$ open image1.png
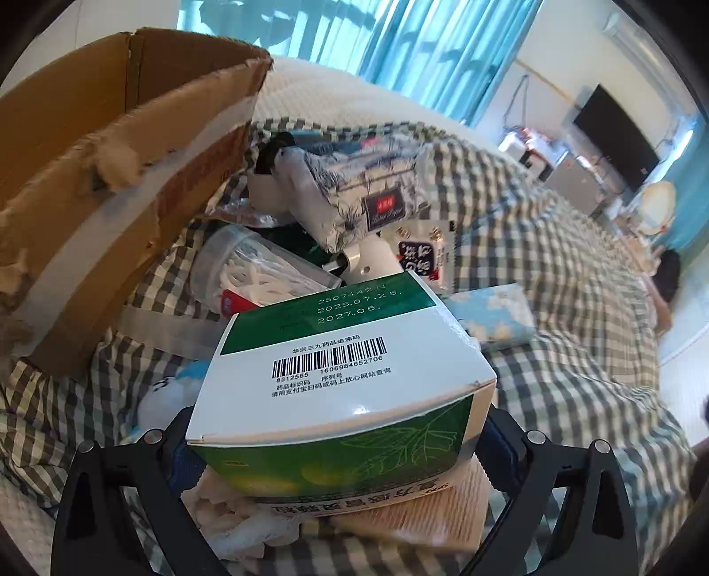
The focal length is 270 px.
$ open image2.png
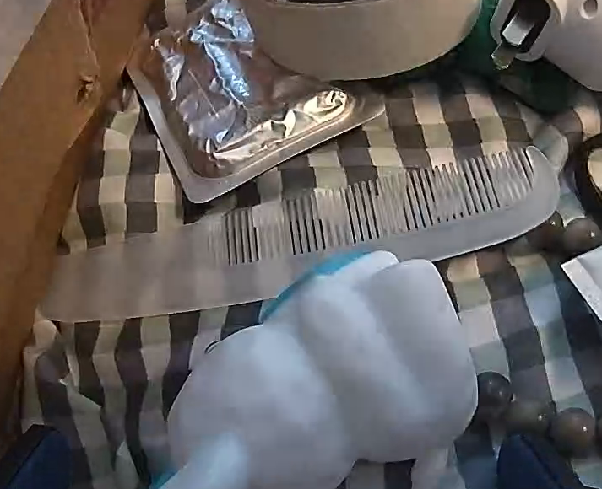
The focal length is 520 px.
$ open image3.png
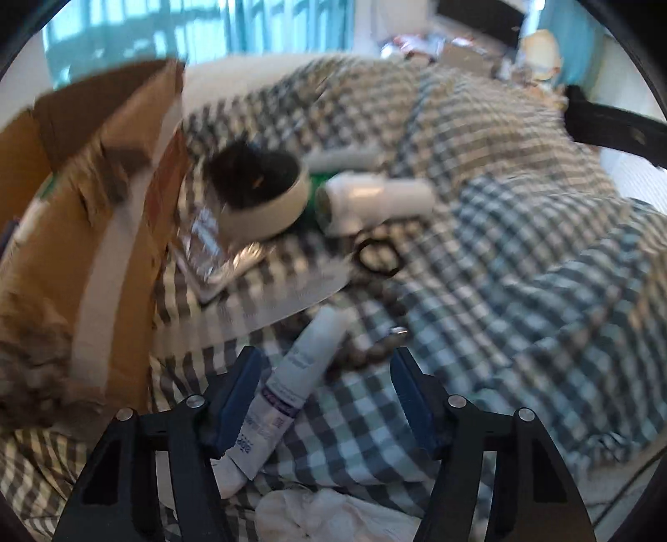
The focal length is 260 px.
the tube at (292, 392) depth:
13.3 cm
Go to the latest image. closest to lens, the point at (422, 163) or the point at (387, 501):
the point at (387, 501)
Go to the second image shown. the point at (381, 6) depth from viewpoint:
13.3 cm
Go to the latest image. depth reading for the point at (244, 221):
16.1 cm
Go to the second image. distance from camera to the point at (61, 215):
15.3 cm
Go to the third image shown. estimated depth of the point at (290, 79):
20.7 cm
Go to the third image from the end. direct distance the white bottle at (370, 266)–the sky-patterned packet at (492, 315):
10.8 cm
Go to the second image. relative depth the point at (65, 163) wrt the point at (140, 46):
-5.0 cm
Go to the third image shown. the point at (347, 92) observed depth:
20.6 cm
